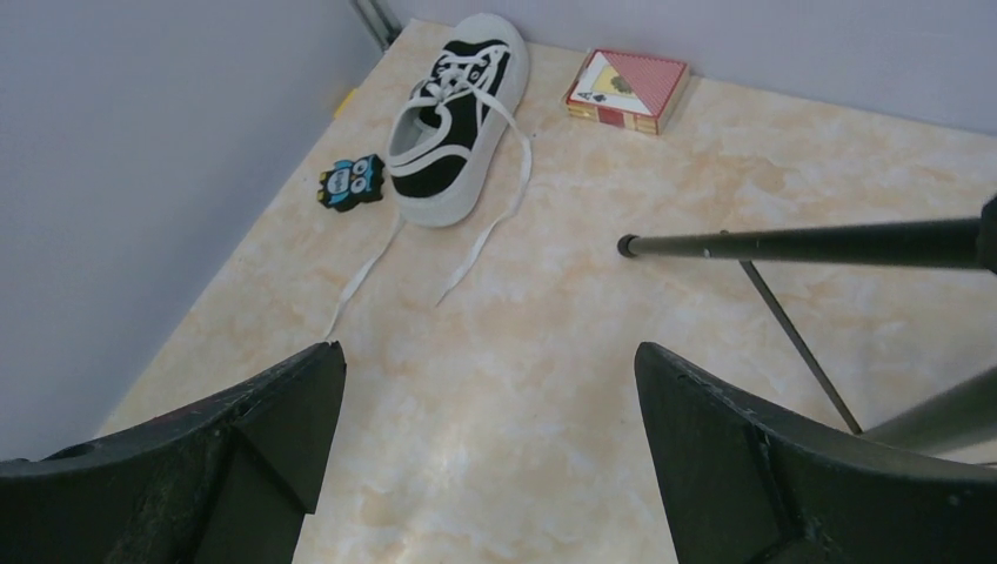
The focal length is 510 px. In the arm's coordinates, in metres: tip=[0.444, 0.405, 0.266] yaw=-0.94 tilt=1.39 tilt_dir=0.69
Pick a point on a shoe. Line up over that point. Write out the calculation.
Shoe: at (455, 116)
Going straight down, the gripper lands at: (603, 476)
Offset right in the picture ≈ -0.087 m
Offset up in the picture ≈ 0.290 m
Picture right, in the arm's axes = (cos(yaw), sin(yaw)) = (cos(-0.94), sin(-0.94)) = (0.590, -0.808)
Picture up, in the arm's axes = (-sin(yaw), cos(yaw)) = (0.808, 0.590)
Move = offset right × picture right + offset up × picture up = -0.087 × (0.590, -0.808) + 0.290 × (0.808, 0.590) = (0.183, 0.241) m
New position = tip + move = (0.444, 0.405) + (0.183, 0.241) = (0.627, 0.646) m
Length of the move = √(0.183² + 0.241²) = 0.303 m
Lined up before the move (within 0.02 m)? 0.303 ≥ 0.02, so no
